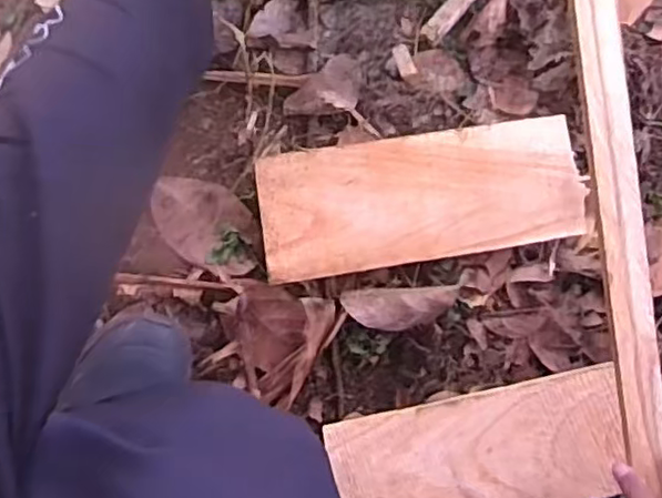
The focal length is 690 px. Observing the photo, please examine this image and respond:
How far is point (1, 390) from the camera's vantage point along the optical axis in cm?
26.2

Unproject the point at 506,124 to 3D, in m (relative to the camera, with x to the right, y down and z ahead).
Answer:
(0.170, -0.120, 0.670)

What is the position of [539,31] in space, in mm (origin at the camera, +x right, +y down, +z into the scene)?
(201, -209, 667)

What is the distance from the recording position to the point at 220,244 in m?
0.659

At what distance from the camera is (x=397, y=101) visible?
671mm

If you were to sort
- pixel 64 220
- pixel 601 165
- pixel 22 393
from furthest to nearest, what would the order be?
pixel 601 165
pixel 64 220
pixel 22 393

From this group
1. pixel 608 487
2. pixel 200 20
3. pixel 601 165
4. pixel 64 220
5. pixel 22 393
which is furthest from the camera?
pixel 608 487

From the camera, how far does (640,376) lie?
57.7cm

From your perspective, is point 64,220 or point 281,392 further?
point 281,392

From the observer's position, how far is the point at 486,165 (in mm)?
668

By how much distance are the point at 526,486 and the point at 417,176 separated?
1.020 ft

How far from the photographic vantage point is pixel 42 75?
0.374m

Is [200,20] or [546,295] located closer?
[200,20]

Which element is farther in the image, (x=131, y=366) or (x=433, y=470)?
(x=433, y=470)

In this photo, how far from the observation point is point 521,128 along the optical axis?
2.205 feet

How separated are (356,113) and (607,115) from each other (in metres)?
0.225

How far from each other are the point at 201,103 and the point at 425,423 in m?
0.371

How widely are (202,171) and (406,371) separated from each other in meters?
0.277

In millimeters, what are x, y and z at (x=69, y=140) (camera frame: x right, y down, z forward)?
(-132, -55, 355)

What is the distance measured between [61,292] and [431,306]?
0.407 metres

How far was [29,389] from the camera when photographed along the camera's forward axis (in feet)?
0.882

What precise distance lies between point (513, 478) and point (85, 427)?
1.645ft

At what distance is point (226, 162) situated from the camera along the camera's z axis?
66.7cm
